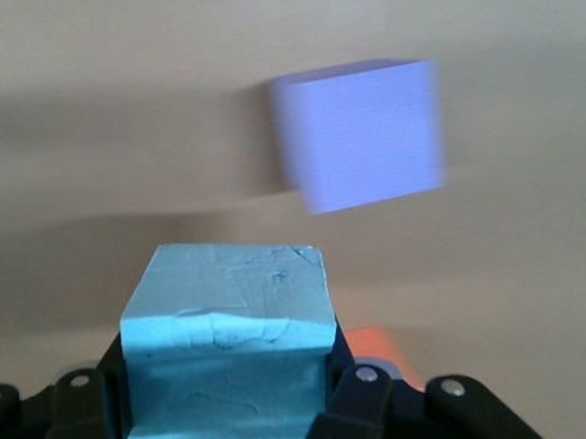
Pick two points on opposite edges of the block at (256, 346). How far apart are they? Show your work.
Actual size: about 5.9 cm
Edges: (122, 346), (332, 346)
Apparent size = 332 - 122 = 210 px
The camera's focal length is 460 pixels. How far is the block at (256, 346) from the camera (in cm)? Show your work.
Depth = focal length * actual size / apparent size = 460 * 5.9 / 210 = 12.9 cm
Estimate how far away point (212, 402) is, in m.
0.135
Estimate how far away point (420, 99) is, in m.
0.197
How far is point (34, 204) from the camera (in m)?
0.250
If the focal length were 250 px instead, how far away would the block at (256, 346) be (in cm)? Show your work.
Depth = focal length * actual size / apparent size = 250 * 5.9 / 210 = 7.0 cm
